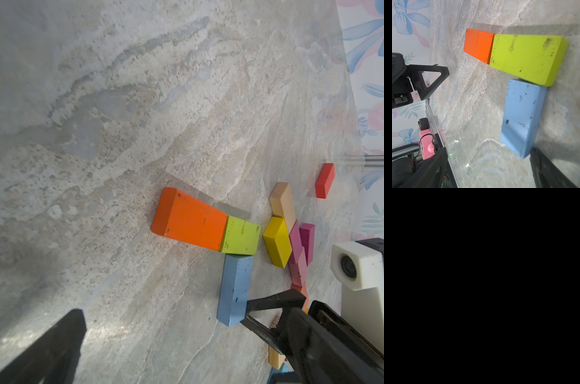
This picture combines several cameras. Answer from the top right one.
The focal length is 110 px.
Do we move right or left to line up with the blue block at pixel x=522, y=117?
I'm going with right.

Up or down in the image to point at the blue block at pixel x=522, y=117?
Direction: up.

Tell me how far into the scene the blue block at pixel x=522, y=117 sits, measured from the camera.
87 mm from the camera.

